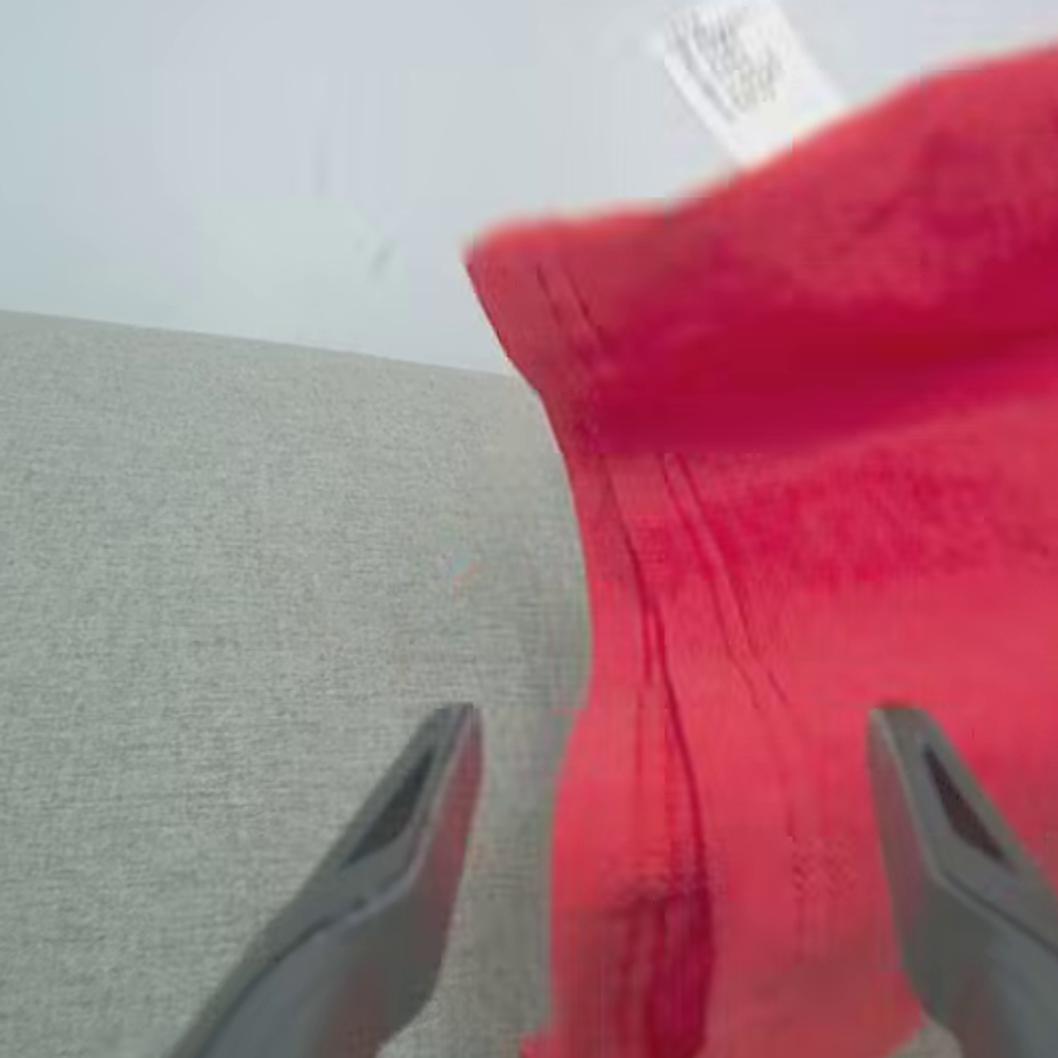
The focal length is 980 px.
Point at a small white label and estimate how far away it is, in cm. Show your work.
Position in the image: (747, 66)
Edge pixels: (690, 111), (799, 36)
Size in pixels = sqrt((799 - 690)^2 + (111 - 36)^2) = 132 px
Physical size ≈ 6.9 cm
Distance = focal length * physical size / size in pixels = 980 * 6.9 / 132 = 51.2 cm
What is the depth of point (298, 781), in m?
0.21
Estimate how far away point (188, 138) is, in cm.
43.9
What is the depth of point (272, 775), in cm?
21.0
